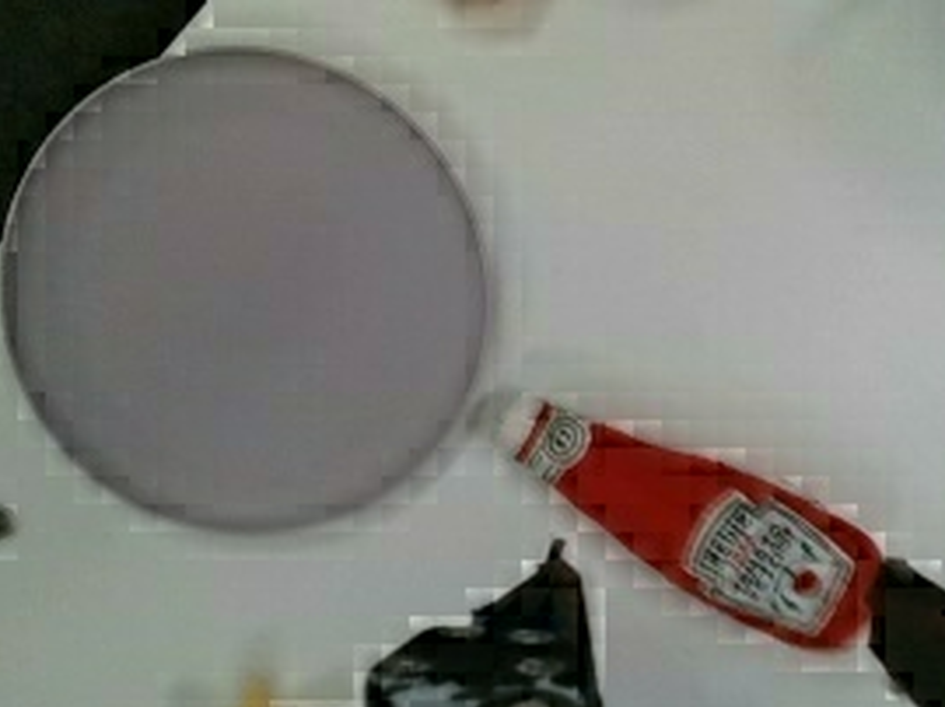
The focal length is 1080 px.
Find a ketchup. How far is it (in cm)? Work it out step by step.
Position in the image: (740, 540)
Edge pixels: (659, 573), (711, 458)
Span in pixels = sqrt((711 - 659)**2 + (573 - 458)**2) = 126 px
Actual span ~ 6.2 cm
Depth = focal length * actual span / span in pixels = 1080 * 6.2 / 126 = 53.1 cm
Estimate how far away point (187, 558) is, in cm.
55.1
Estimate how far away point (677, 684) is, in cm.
55.7
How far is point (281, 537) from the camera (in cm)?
55.5
